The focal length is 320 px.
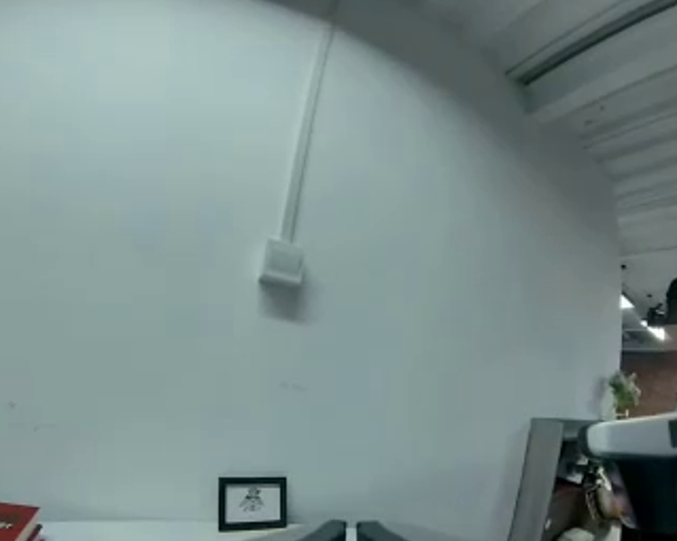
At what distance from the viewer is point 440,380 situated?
0.857m

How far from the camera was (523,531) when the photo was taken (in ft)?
2.698

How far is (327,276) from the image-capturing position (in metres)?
0.780

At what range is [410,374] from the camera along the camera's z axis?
0.818 m

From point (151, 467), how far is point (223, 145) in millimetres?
730

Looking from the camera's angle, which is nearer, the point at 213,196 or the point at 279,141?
the point at 213,196

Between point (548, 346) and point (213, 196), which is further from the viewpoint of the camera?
point (548, 346)

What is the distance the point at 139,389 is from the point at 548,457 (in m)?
1.286

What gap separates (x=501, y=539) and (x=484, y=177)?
4.484ft

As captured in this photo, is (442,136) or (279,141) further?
(442,136)

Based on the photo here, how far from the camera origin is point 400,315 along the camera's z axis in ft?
2.770

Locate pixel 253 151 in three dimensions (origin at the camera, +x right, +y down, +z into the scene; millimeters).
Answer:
(-198, -289, 776)

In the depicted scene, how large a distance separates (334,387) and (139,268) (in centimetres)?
50.3

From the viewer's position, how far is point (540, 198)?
1.307 m

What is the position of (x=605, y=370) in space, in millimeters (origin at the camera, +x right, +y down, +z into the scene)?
(1459, 442, 1384)

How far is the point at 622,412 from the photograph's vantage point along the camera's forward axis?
1.195m

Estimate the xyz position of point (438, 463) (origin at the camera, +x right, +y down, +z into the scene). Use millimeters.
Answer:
(300, 548, 790)

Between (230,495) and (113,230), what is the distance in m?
0.607

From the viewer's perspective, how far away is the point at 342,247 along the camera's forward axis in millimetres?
816

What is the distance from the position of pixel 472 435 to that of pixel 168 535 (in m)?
0.887

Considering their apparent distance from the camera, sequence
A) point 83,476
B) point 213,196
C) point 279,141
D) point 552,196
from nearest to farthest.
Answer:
point 83,476 → point 213,196 → point 279,141 → point 552,196

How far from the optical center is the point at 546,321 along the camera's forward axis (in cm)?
115.7

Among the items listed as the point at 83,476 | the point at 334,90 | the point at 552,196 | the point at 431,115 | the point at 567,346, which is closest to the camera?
the point at 83,476
